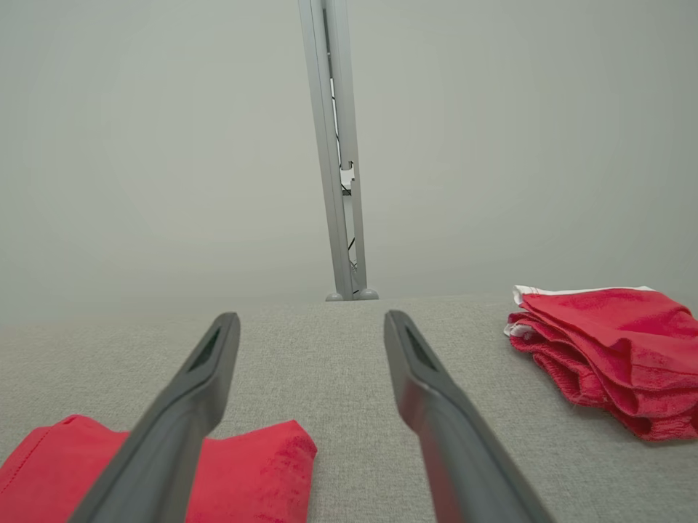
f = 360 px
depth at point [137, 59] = 24.7 inches
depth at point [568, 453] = 8.9 inches
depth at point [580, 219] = 27.6 inches
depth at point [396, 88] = 25.2 inches
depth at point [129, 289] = 31.3 inches
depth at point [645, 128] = 25.2 inches
